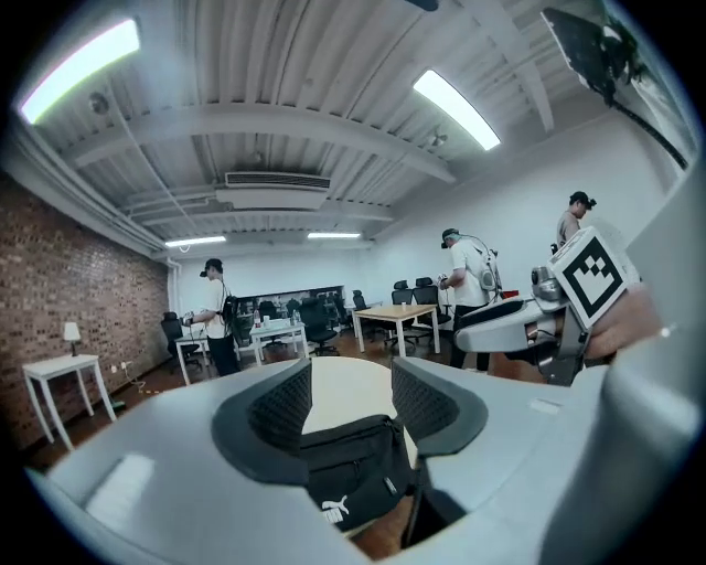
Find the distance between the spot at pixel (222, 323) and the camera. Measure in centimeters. Close to 136.2 centimeters.
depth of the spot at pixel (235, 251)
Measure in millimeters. Around 3387 millimeters.
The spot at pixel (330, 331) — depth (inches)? About 116.5 inches from the camera.
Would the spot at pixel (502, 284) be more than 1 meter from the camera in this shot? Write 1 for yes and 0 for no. 1
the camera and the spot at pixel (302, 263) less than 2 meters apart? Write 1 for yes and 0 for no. 0
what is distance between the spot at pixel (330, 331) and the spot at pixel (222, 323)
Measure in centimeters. About 189.6 centimeters, straight-line.
